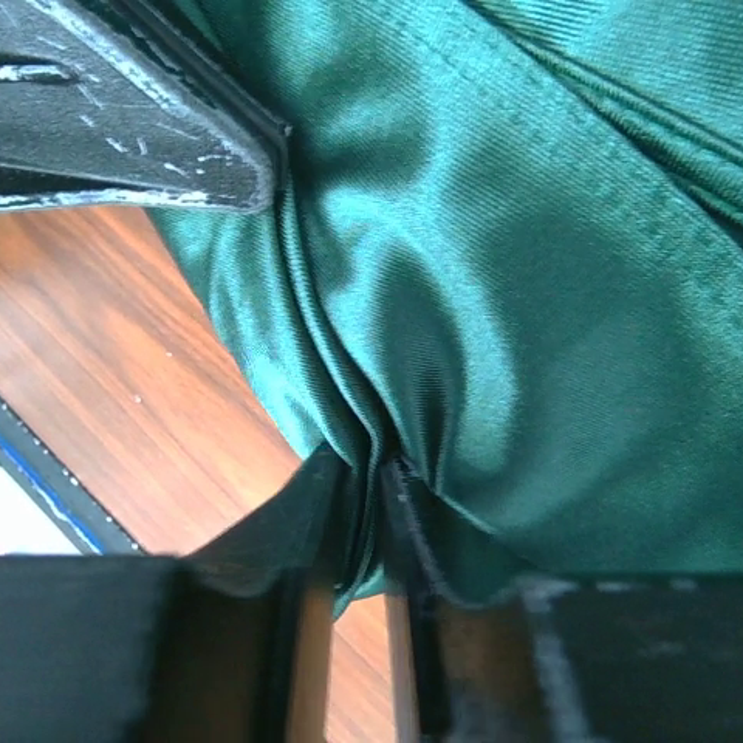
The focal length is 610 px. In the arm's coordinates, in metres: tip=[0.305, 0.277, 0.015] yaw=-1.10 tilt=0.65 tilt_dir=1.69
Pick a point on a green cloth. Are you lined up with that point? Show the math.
Green cloth: at (545, 263)
Spot straight below the gripper: (371, 441)
Gap right in the picture ≈ 0.035 m
Gap up in the picture ≈ 0.061 m
Picture right, in the arm's axes = (cos(yaw), sin(yaw)) = (cos(-1.10), sin(-1.10)) = (0.454, -0.891)
Picture up, in the arm's axes = (-sin(yaw), cos(yaw)) = (0.891, 0.454)
Move = gap right × picture right + gap up × picture up = 0.035 × (0.454, -0.891) + 0.061 × (0.891, 0.454) = (0.070, -0.003) m
Goal = tip + move = (0.305, 0.277) + (0.070, -0.003) = (0.375, 0.274) m
Length of the move = √(0.070² + (-0.003)²) = 0.070 m
Lined up (within 0.02 m)? 0.070 ≥ 0.02, so no
